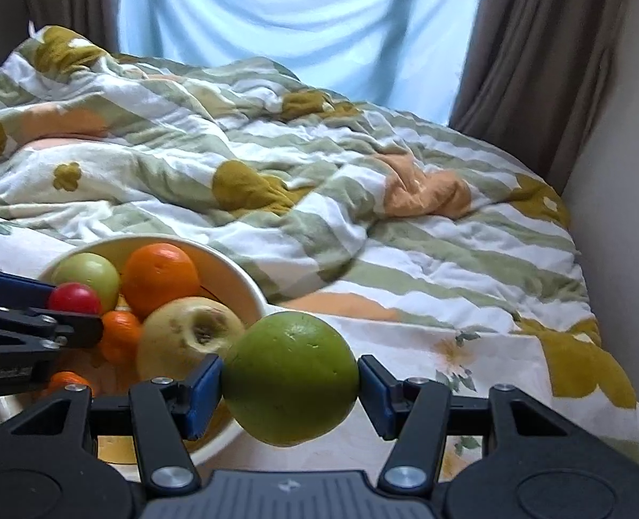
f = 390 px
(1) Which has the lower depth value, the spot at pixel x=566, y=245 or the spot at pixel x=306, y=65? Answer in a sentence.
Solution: In this photo, of the spot at pixel x=566, y=245 and the spot at pixel x=306, y=65, the one closer to the camera is the spot at pixel x=566, y=245.
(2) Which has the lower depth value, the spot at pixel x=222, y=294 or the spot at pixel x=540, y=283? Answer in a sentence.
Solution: In this photo, of the spot at pixel x=222, y=294 and the spot at pixel x=540, y=283, the one closer to the camera is the spot at pixel x=222, y=294.
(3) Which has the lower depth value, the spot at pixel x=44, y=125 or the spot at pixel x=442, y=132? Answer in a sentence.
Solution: In this photo, of the spot at pixel x=44, y=125 and the spot at pixel x=442, y=132, the one closer to the camera is the spot at pixel x=44, y=125.
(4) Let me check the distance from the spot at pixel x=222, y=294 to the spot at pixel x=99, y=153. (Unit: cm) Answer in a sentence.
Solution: A straight line from the spot at pixel x=222, y=294 to the spot at pixel x=99, y=153 would be 56.8 cm long.
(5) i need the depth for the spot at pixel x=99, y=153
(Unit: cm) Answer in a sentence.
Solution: The distance between the lens and the spot at pixel x=99, y=153 is 66.7 cm.
